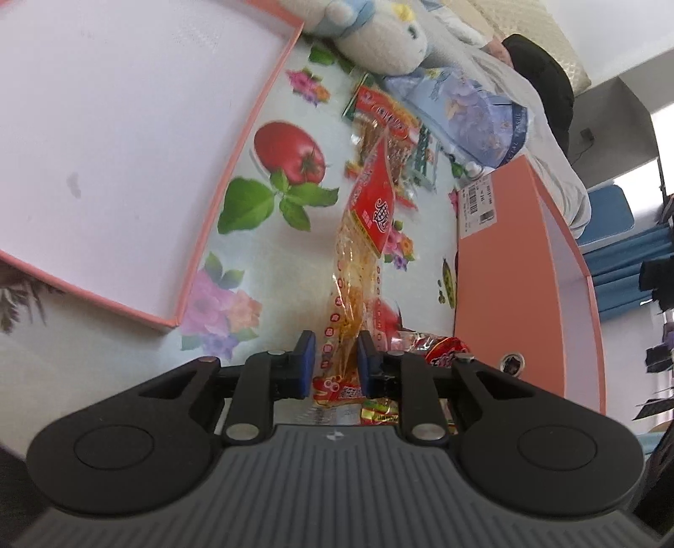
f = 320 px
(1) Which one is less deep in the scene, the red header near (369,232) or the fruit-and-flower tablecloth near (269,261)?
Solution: red header
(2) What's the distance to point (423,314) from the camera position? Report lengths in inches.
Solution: 11.5
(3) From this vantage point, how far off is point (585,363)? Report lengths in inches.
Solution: 16.2
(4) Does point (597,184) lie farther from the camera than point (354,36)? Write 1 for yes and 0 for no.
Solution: 1
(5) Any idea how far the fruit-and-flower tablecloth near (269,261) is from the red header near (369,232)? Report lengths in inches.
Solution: 2.9
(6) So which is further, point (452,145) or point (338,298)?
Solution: point (452,145)
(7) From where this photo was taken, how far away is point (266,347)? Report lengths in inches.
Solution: 7.4
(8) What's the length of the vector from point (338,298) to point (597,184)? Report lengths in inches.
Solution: 90.0
